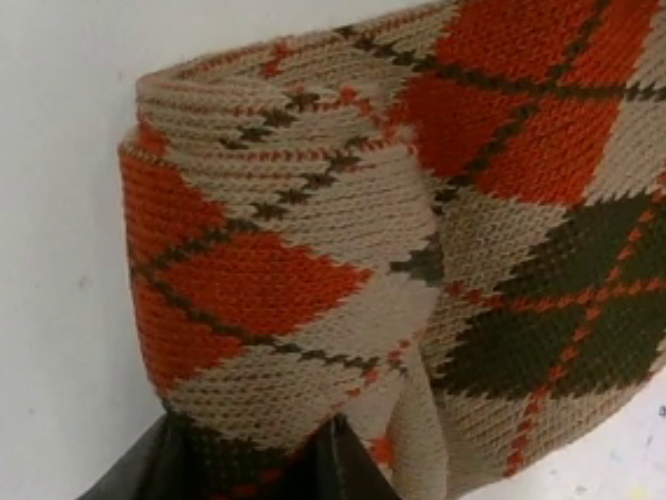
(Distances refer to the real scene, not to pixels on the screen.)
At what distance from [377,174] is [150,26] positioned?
48mm

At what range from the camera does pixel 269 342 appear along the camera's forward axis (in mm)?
122

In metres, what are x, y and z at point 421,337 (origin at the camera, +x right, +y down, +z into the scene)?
(0.014, 0.014, 0.149)

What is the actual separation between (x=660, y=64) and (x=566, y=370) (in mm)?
50

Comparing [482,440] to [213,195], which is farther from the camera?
[482,440]

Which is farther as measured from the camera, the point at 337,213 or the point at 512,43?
the point at 512,43

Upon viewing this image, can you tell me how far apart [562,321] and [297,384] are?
0.159ft

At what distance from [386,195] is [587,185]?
3.9 centimetres

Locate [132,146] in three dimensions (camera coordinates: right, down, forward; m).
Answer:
(-0.027, -0.014, 0.123)

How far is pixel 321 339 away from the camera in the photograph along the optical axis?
0.407 feet

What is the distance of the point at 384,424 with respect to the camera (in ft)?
0.465

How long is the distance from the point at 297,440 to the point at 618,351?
0.058 m

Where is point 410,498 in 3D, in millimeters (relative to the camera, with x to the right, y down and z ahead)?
(13, 42, 155)

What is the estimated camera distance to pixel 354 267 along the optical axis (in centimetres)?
12.2

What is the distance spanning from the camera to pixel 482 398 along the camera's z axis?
15.2 cm

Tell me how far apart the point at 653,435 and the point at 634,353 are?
1.30 inches

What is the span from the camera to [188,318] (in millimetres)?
122

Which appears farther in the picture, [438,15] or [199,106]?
[438,15]

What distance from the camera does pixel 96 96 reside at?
14.5 cm

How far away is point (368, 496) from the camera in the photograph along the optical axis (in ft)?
0.344

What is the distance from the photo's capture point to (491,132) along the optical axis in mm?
141
